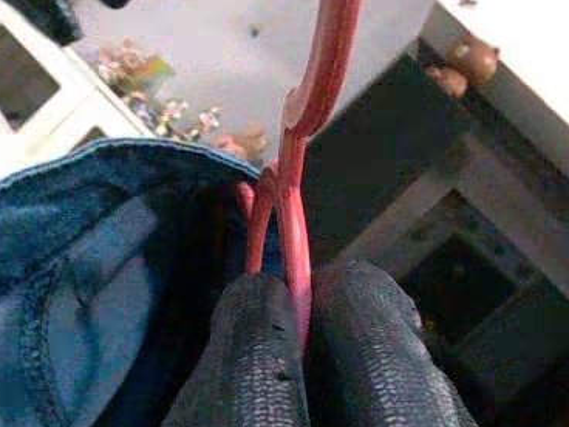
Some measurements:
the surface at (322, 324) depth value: 77 mm
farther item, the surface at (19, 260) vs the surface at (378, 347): The surface at (19, 260)
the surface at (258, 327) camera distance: 71 mm
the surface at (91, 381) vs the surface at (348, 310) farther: The surface at (91, 381)
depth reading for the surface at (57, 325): 176 mm
